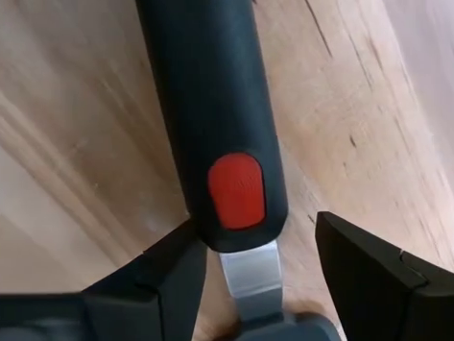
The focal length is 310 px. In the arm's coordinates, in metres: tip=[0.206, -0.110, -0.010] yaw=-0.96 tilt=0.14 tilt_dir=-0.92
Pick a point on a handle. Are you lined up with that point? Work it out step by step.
Handle: at (200, 29)
Where the gripper would land: (261, 213)
Offset right in the image ≈ -0.021 m
Offset up in the image ≈ 0.061 m
Image right, in the arm's axes = (cos(yaw), sin(yaw)) = (cos(-0.96), sin(-0.96)) = (0.574, -0.819)
Image up, in the arm's axes = (-sin(yaw), cos(yaw)) = (0.819, 0.574)
Move = offset right * image right + offset up * image up = -0.021 * (0.574, -0.819) + 0.061 * (0.819, 0.574) = (0.038, 0.052) m
Goal = tip + move = (0.206, -0.110) + (0.038, 0.052) = (0.244, -0.058) m
Distance to move = sqrt(0.038^2 + 0.052^2) = 0.064 m
Lined up (within 0.02 m)? 0.064 >= 0.02, so no
